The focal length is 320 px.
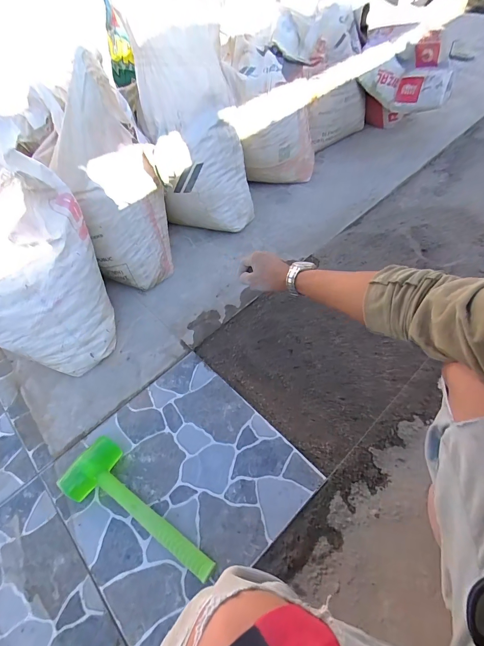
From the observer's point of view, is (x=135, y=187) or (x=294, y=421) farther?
(x=135, y=187)

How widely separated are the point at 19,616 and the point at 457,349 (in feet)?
2.468

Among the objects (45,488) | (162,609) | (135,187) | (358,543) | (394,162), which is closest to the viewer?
(162,609)

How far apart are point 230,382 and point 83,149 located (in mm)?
575

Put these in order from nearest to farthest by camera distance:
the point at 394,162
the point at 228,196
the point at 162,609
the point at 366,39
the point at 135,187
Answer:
the point at 162,609 → the point at 135,187 → the point at 228,196 → the point at 366,39 → the point at 394,162

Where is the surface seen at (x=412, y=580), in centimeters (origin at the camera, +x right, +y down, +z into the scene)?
(27.9, 42.3, 51.6)

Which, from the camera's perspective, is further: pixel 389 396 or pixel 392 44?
pixel 392 44

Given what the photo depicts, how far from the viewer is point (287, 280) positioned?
580 millimetres

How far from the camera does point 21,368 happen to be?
769 mm

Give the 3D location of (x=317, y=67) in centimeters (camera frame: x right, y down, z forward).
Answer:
(20.7, -70.1, 92.0)

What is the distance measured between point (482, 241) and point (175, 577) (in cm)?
109.5

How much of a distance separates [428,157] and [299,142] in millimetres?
521

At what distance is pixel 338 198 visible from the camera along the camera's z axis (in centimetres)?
110.5

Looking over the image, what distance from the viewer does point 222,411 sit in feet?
2.225

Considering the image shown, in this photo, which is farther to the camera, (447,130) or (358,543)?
(447,130)

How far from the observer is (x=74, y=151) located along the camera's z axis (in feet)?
2.170

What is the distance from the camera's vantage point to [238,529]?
1.810 feet

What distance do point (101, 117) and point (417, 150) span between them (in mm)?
1072

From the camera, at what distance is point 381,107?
1141 millimetres

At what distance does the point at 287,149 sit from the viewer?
0.980m

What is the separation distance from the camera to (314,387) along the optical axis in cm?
70.8

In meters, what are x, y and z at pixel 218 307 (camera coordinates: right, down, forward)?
(-0.063, -0.038, 0.845)

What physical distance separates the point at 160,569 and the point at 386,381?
0.563 meters
